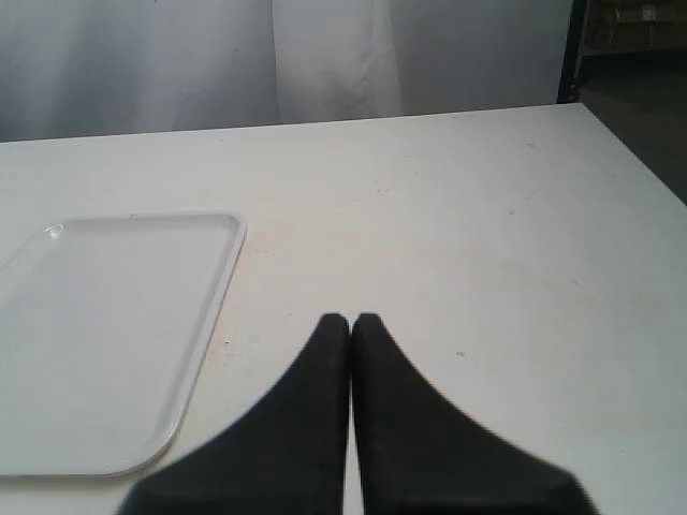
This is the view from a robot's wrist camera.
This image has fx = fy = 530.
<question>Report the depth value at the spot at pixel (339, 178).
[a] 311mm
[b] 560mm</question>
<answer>b</answer>
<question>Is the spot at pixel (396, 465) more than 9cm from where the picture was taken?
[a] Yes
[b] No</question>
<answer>b</answer>
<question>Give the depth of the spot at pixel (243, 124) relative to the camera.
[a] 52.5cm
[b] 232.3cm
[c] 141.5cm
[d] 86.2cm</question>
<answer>d</answer>
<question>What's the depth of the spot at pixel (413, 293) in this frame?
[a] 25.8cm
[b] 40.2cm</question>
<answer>b</answer>
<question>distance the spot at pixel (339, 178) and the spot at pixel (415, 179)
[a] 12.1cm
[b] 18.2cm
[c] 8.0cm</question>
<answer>c</answer>
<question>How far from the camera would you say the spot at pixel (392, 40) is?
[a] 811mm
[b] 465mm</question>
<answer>a</answer>
